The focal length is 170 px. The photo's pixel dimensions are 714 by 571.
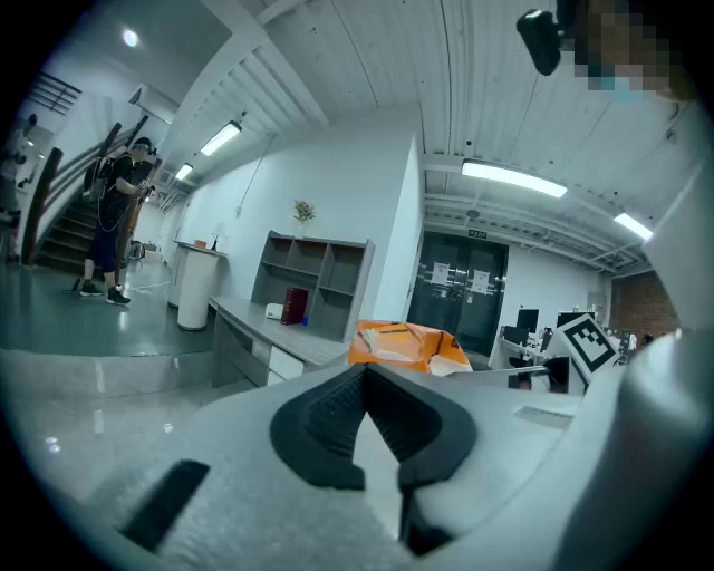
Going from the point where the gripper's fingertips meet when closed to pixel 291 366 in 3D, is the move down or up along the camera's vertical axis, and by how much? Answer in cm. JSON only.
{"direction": "down", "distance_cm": 31.9}

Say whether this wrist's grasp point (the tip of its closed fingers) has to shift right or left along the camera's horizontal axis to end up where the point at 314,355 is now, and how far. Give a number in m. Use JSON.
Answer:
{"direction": "left", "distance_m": 0.204}

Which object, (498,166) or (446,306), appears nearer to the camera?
(498,166)

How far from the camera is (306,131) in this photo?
1.58 metres

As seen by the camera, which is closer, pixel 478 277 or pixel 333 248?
pixel 333 248

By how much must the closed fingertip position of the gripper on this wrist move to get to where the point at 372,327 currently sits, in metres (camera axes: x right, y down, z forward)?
(0.006, 0.001, 0.093)

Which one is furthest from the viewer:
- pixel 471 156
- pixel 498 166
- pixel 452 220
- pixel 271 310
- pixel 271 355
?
pixel 452 220

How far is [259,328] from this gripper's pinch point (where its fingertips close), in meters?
0.85

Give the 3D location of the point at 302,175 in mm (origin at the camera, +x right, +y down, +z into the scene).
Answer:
(-561, -1051, 1429)

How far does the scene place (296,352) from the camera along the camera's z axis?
25.19 inches

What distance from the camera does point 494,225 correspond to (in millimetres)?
2802

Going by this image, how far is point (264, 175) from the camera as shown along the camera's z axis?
1.70 meters

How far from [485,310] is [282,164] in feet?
14.09

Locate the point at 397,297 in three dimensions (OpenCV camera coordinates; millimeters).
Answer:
(364, 136, 1619)

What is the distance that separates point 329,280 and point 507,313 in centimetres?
368.5

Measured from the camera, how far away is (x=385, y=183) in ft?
3.64

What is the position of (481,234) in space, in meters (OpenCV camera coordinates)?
(2.187, -0.883, 2.608)

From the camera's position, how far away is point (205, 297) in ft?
4.16

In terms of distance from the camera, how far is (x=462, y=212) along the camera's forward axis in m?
2.83

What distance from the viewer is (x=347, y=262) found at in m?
1.12

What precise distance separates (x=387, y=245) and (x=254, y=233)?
4.610ft

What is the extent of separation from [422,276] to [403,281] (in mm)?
2034

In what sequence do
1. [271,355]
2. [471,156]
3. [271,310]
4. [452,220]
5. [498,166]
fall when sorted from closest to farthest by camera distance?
1. [271,355]
2. [271,310]
3. [498,166]
4. [471,156]
5. [452,220]

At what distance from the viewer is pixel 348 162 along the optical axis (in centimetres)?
125.7

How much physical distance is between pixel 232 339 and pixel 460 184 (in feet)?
11.06

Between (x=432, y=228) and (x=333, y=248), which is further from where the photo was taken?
(x=432, y=228)

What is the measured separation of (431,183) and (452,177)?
368mm
